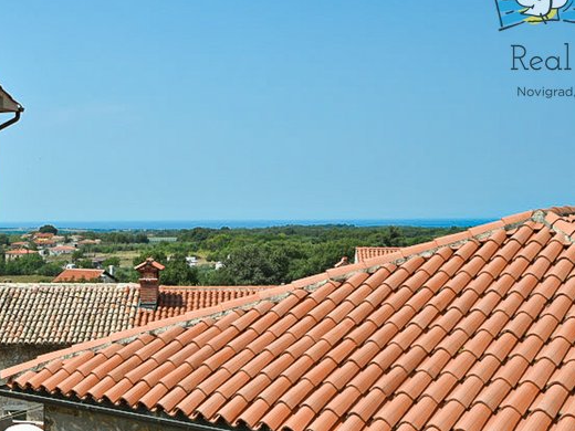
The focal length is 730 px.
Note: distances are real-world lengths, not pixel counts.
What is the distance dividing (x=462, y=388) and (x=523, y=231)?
2725mm

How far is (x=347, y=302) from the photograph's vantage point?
7320 mm

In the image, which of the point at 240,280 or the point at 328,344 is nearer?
the point at 328,344

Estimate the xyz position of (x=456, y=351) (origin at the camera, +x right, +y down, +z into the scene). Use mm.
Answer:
(1370, 1125, 6204)

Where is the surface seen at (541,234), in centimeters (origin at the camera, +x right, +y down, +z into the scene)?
(254, 20, 774)

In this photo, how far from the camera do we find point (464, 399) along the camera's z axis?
5.53 m

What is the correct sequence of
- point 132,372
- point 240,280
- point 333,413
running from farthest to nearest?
point 240,280
point 132,372
point 333,413

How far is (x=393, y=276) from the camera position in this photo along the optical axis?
7616mm

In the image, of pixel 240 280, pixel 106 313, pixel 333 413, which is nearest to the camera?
pixel 333 413

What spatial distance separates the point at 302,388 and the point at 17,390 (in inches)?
117

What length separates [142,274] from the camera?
82.4 ft

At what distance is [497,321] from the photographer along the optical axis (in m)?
6.44

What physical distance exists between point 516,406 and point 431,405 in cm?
59

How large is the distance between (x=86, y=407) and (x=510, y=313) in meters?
3.85

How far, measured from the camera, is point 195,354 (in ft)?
23.0

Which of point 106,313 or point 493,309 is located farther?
point 106,313

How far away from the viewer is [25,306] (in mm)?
25001

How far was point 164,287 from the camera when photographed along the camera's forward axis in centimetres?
2759

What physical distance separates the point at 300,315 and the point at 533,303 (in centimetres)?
213

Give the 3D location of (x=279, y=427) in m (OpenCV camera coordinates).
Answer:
(-0.07, 1.64, 5.67)

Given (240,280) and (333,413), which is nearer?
(333,413)

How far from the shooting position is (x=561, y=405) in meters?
5.31

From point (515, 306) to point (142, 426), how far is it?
3467mm
